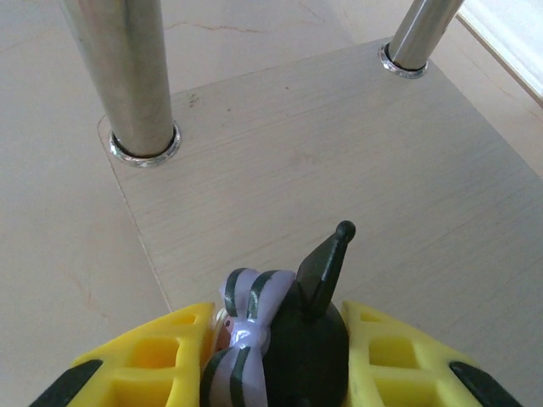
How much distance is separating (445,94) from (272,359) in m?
0.19

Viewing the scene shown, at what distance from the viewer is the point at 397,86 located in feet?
0.63

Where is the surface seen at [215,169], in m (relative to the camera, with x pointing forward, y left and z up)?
(0.149, 0.024, 0.015)

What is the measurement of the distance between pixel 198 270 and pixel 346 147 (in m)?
0.09

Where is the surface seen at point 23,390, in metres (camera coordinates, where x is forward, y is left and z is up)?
(0.155, 0.116, -0.088)

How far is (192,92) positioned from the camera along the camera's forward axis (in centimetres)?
16.6

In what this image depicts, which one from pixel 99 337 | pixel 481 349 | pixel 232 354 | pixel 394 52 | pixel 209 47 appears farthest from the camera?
pixel 209 47

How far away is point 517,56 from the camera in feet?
1.06

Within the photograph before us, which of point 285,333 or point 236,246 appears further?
point 236,246

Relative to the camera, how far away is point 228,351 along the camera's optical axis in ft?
0.21

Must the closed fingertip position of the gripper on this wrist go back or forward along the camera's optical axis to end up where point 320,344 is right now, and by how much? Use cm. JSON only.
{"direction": "back", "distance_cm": 2.5}

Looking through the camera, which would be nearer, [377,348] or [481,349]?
[377,348]

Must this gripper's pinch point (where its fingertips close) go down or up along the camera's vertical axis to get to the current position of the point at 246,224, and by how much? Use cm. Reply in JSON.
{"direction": "up", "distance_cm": 2.5}

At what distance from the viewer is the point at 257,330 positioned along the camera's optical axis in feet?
0.21

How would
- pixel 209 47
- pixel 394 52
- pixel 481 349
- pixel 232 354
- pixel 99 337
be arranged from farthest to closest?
1. pixel 209 47
2. pixel 394 52
3. pixel 99 337
4. pixel 481 349
5. pixel 232 354

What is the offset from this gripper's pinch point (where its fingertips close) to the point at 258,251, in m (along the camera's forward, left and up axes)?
(0.042, 0.006, 0.014)

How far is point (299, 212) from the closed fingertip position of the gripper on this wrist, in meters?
0.06

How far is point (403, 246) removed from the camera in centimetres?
14.7

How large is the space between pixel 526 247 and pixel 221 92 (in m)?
0.17

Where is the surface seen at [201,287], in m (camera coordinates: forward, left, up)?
(0.126, 0.026, -0.032)

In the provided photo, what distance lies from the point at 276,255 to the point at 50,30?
25.9 centimetres

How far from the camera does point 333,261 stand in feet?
0.23

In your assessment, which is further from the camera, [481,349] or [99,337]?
[99,337]

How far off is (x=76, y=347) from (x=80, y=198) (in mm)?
84

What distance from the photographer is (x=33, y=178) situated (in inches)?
7.90

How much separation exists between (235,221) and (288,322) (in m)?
0.07

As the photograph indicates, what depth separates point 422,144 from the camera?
17.6 centimetres
